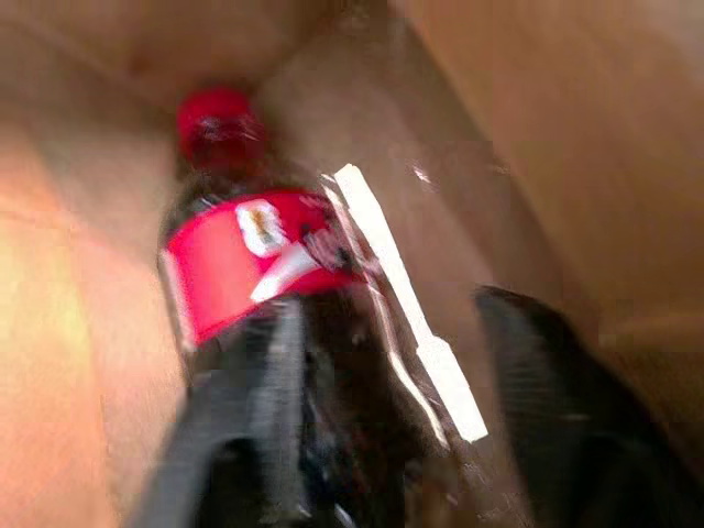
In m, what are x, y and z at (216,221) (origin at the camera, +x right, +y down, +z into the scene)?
(-0.037, -0.012, 0.123)

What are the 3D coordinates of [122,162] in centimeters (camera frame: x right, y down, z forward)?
(-7.7, -3.5, 14.8)

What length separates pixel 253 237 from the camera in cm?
12.0

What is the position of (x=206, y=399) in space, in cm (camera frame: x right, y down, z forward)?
(-2.2, 2.1, 6.8)

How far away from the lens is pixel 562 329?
0.258 feet

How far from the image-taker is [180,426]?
6.4cm

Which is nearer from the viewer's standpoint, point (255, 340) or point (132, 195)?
point (255, 340)

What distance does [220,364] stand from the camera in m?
0.073

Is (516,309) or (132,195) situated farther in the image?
(132,195)

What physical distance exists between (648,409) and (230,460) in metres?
0.063

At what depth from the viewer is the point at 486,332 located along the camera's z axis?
0.303 ft

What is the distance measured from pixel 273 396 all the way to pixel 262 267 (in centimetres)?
5.3

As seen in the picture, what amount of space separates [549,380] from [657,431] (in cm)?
1.6

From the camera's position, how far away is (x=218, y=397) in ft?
0.222

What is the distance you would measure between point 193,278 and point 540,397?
3.64 inches

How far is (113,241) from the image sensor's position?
0.133 metres

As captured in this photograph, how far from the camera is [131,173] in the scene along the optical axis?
14.8 centimetres

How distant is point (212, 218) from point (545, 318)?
8.9 centimetres

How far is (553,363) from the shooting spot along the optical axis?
73mm
